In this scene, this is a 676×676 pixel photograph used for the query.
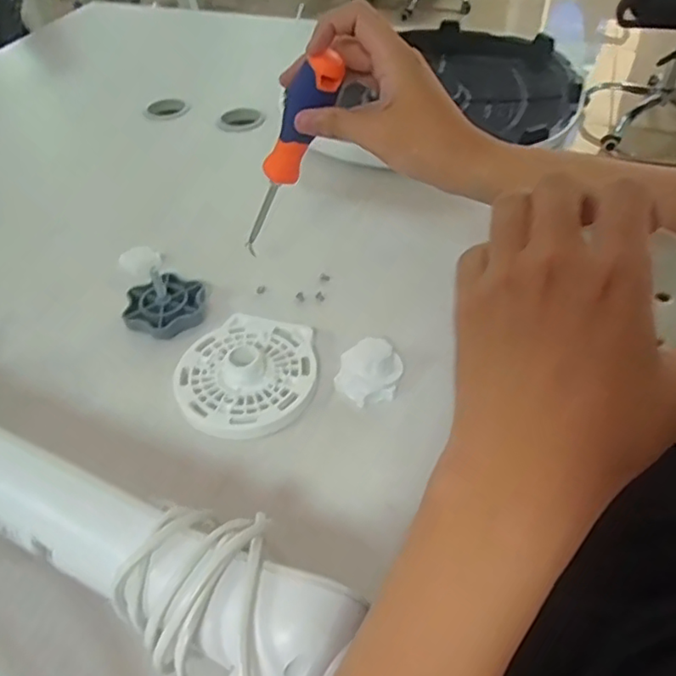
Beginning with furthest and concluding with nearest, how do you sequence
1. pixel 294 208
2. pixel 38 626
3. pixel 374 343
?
pixel 294 208, pixel 374 343, pixel 38 626

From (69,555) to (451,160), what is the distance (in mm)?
333

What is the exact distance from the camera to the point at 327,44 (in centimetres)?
38.8

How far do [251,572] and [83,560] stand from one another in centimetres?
11.0

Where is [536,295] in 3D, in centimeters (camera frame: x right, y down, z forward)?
(7.4, -1.6, 22.3)

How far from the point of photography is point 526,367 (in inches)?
8.47

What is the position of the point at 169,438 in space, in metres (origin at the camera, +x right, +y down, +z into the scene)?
(-0.133, 0.079, 0.470)

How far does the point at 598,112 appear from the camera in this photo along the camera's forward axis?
2591 millimetres

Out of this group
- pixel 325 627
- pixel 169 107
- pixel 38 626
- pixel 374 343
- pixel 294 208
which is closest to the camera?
pixel 325 627

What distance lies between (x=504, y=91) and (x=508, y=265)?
701mm

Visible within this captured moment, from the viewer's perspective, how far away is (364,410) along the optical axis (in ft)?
1.59

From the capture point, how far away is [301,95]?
0.41 m

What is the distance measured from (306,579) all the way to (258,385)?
202 mm

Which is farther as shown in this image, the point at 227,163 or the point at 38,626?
the point at 227,163

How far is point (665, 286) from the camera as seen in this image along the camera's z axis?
0.27m

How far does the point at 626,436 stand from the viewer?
205mm

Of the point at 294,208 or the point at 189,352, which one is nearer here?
the point at 189,352

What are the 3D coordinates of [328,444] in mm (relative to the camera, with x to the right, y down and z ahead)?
(-8, 83, 467)

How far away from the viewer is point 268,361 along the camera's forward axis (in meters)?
0.50

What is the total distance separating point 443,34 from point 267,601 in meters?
0.92

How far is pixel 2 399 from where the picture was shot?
0.49 metres

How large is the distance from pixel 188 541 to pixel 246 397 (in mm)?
168

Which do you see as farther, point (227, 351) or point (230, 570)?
point (227, 351)
